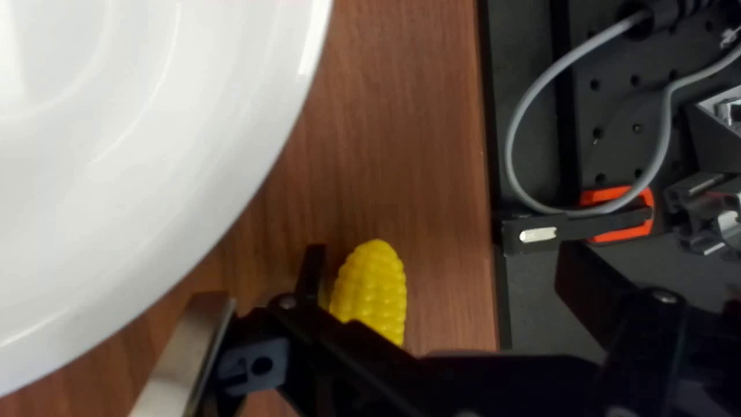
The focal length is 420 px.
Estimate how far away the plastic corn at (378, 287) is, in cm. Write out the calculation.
Actual size: about 2.7 cm
Opposite edges: (339, 271), (406, 299)
Size in pixels = sqrt((406 - 339)^2 + (299 - 271)^2) = 73 px
Distance from the camera = focal length * actual size / size in pixels = 420 * 2.7 / 73 = 15.5 cm
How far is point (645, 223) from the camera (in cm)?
22.7
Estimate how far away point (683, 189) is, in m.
0.23
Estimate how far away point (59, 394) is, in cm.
15.4
